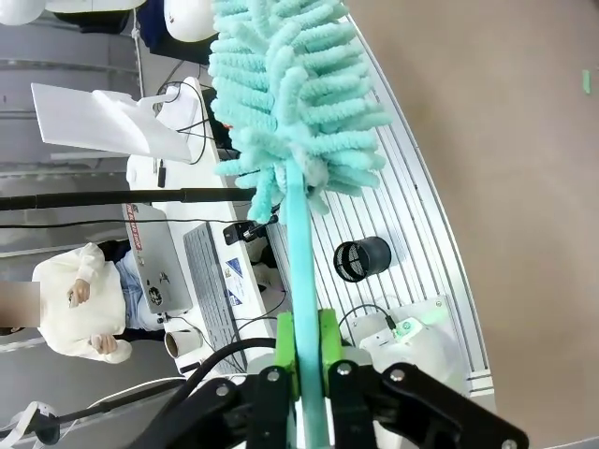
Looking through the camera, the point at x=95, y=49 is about 2748 mm away.
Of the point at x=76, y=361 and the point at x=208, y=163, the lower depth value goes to the point at x=208, y=163.
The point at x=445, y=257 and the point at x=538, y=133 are 302 mm apart.
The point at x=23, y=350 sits 1493 mm from the camera.
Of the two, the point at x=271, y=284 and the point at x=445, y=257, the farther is the point at x=271, y=284.
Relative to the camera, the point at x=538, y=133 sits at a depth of 366 mm.
